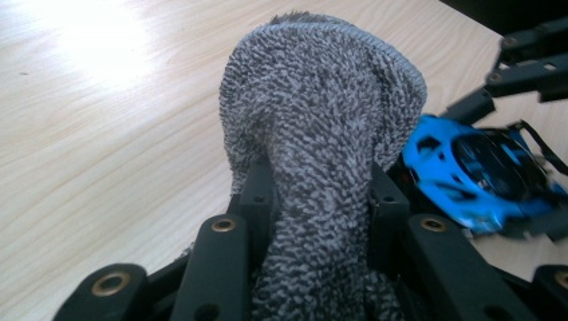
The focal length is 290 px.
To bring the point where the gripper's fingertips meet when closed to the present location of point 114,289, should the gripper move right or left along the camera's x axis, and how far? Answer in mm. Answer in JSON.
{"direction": "left", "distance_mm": 42}

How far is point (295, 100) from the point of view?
0.275ft

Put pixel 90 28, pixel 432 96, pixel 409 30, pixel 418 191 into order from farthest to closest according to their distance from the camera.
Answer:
pixel 409 30
pixel 432 96
pixel 90 28
pixel 418 191

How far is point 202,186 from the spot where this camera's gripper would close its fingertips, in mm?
99

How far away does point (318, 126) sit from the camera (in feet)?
0.262

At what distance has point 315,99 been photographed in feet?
0.272

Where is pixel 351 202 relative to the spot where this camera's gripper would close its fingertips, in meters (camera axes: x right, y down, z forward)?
(0.007, 0.003, -0.041)

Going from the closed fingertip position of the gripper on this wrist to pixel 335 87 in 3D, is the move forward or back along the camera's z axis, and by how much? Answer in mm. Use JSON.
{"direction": "back", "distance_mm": 30}

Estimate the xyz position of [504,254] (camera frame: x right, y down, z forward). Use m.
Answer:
(0.157, 0.067, 0.206)

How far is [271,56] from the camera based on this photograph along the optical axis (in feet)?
0.298

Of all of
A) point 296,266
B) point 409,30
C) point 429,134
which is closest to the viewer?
point 296,266

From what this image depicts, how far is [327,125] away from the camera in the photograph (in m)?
0.080

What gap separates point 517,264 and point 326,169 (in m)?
0.214

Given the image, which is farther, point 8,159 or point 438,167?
point 8,159

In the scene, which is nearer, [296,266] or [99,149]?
[296,266]

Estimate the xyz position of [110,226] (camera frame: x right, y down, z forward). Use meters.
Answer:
(-0.099, 0.038, 0.165)

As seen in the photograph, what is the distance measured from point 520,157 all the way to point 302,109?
0.143m

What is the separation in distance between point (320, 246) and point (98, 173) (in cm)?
16.8

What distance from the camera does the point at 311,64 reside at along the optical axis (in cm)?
8.7

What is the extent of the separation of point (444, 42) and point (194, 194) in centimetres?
35.3

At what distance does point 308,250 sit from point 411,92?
0.060 metres

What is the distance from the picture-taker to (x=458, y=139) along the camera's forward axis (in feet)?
0.510

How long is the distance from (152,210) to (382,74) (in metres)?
0.150

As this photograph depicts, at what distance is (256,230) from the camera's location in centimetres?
7.1

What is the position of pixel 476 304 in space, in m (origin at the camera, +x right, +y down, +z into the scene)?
(0.031, 0.023, 0.046)

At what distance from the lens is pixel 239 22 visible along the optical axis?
295 mm
